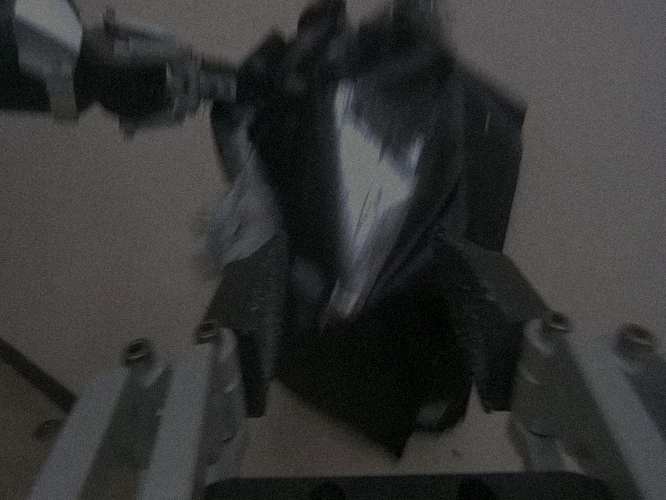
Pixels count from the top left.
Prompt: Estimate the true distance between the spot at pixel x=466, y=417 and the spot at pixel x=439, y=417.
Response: approximately 1.0 in

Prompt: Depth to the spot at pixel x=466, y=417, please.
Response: approximately 12.5 in

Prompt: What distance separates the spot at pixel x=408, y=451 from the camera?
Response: approximately 13.8 in

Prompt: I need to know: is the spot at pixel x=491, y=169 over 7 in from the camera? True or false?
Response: true

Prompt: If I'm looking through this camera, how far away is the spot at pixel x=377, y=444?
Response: approximately 13.8 in

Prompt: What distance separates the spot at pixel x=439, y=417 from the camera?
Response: approximately 12.7 in

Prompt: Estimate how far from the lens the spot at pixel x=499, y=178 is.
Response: approximately 10.3 in

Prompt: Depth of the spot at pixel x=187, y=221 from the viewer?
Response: approximately 16.4 in

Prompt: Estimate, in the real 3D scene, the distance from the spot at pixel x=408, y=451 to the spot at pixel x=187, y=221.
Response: approximately 12.9 in

